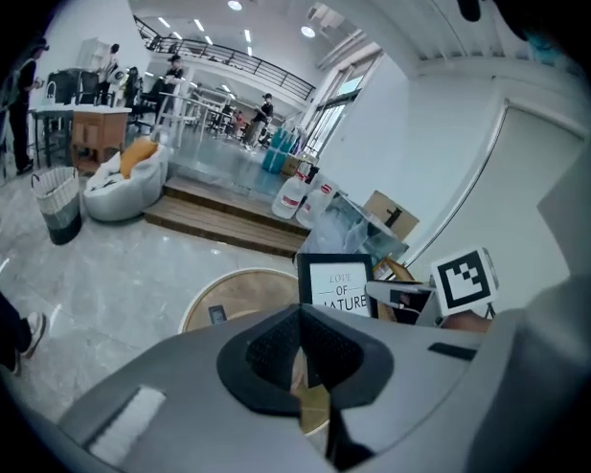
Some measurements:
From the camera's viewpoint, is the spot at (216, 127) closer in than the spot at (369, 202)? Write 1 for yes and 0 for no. 0
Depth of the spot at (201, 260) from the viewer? I'd say 0.97 m.
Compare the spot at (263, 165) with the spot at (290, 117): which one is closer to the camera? The closer one is the spot at (263, 165).
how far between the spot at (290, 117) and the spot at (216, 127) The distance is about 3.36 m.
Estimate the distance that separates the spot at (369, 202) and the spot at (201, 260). I'd say 1.66 m.
